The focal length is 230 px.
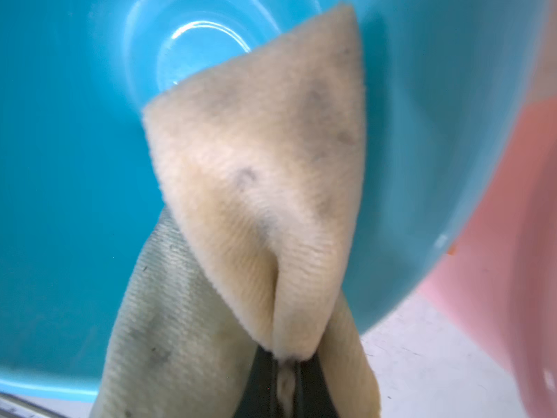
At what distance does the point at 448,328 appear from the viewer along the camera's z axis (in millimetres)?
291

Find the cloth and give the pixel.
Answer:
[265, 163]

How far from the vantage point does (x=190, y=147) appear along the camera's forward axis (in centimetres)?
7.1

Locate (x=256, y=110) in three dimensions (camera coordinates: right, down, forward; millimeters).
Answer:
(-6, -27, 68)

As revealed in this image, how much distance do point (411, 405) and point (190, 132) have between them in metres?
0.391

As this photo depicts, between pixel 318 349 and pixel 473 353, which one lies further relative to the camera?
pixel 473 353

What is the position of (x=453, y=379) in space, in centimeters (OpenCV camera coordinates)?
(22.6, 20.4, 29.8)

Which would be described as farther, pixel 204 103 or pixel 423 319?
pixel 423 319

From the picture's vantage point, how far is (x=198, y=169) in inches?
2.87

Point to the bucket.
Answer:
(37, 145)

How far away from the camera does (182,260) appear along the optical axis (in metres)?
0.099

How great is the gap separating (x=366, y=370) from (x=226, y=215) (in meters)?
0.072

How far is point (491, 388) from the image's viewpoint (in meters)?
0.305

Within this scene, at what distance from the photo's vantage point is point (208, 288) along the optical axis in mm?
93

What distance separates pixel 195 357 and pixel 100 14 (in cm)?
17.7

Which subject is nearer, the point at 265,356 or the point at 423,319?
the point at 265,356

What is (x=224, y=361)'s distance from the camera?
8.7 centimetres

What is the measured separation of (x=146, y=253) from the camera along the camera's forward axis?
0.104 m
